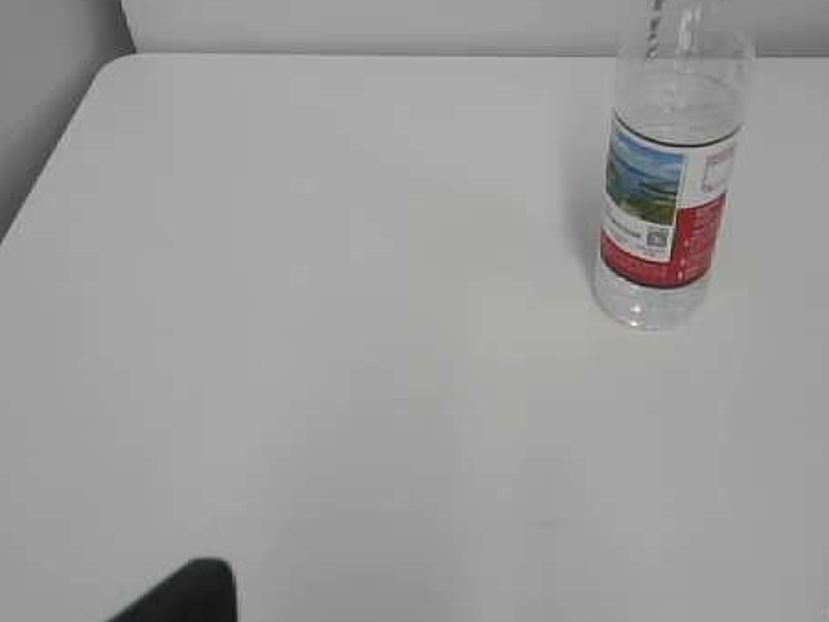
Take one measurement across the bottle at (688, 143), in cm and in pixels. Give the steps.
Actual size ~ 6.0 cm
Edge pixels: (608, 135), (736, 149)
Size in pixels = sqrt((736 - 608)**2 + (149 - 135)**2) = 129 px
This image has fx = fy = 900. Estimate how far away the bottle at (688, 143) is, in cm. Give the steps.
Depth = focal length * actual size / size in pixels = 900 * 6.0 / 129 = 41.9 cm
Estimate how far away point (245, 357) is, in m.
0.480
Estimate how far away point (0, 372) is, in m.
0.470
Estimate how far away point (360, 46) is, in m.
0.735
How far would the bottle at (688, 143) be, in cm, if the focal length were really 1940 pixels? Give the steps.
Depth = focal length * actual size / size in pixels = 1940 * 6.0 / 129 = 90.2 cm
